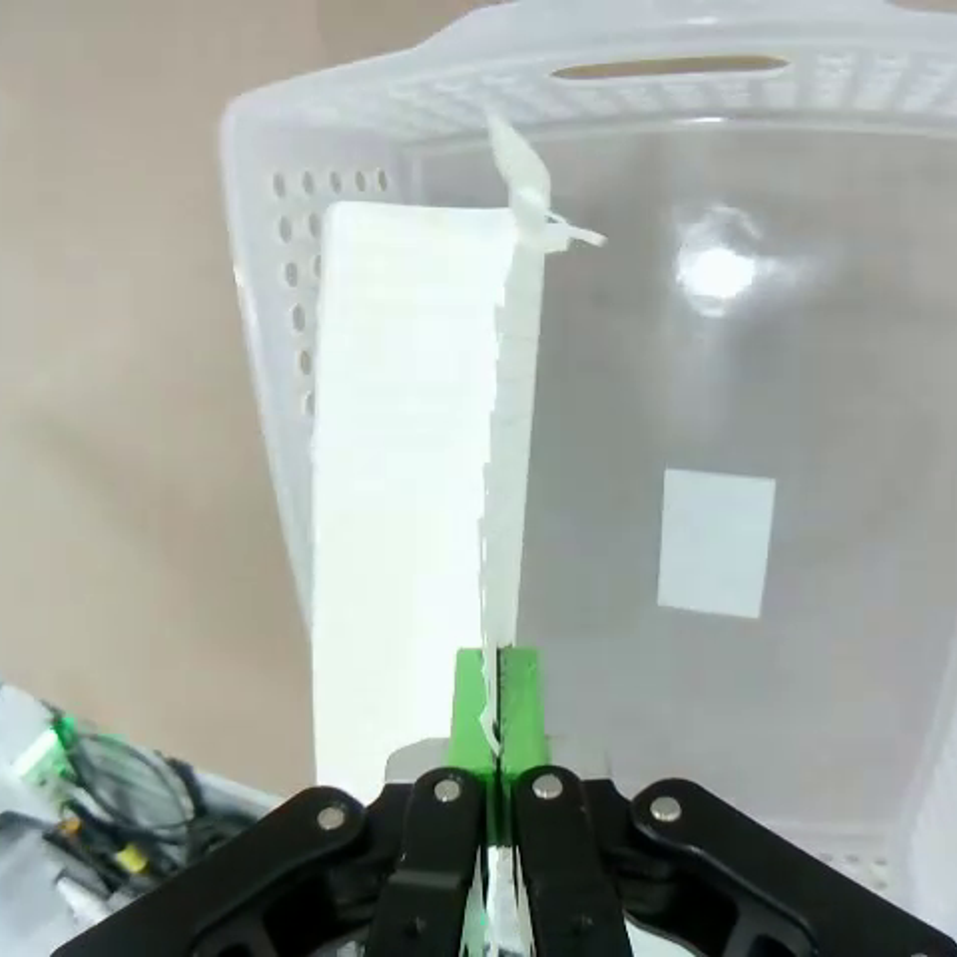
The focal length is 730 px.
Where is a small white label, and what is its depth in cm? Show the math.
Pixel: (716, 539)
Opposite edges: (660, 539), (769, 549)
Span in pixels = √((769 - 660)² + (549 - 539)²) = 109 px
True span ≈ 3.6 cm
Depth = focal length · true span / span in pixels = 730 · 3.6 / 109 = 24.1 cm
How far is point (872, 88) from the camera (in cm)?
14.1
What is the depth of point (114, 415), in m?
0.310
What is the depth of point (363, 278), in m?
0.170
